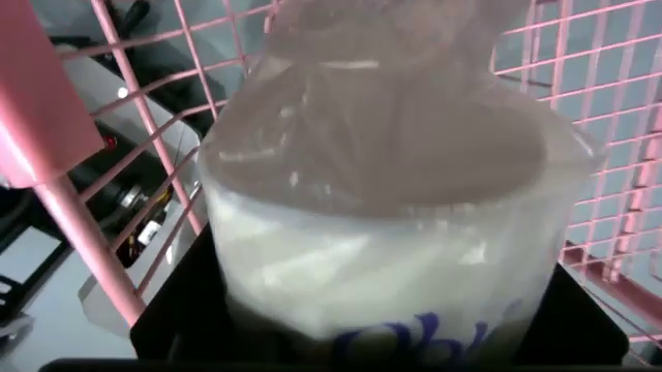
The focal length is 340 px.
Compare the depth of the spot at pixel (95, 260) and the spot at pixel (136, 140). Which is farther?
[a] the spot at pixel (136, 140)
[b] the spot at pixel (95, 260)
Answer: a
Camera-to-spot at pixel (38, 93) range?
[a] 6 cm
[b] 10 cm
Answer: b
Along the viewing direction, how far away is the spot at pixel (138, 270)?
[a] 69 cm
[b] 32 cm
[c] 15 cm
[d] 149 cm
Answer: a
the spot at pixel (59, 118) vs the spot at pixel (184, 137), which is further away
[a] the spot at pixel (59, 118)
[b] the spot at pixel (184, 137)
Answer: b
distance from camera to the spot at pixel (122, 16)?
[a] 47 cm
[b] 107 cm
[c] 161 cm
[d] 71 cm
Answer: d
